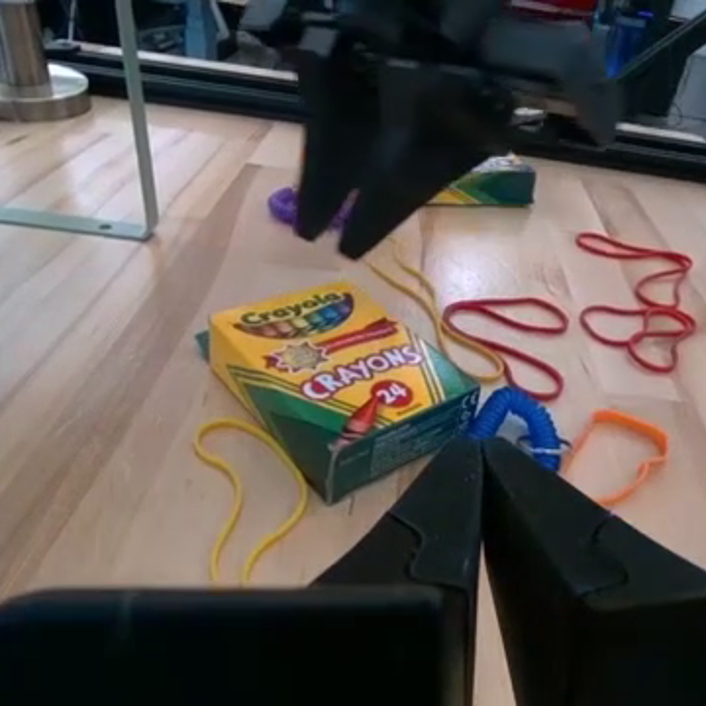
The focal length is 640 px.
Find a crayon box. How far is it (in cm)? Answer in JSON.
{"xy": [353, 391], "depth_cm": 23.8}
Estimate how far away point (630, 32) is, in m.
3.380
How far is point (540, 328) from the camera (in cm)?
34.7
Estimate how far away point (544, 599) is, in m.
0.067
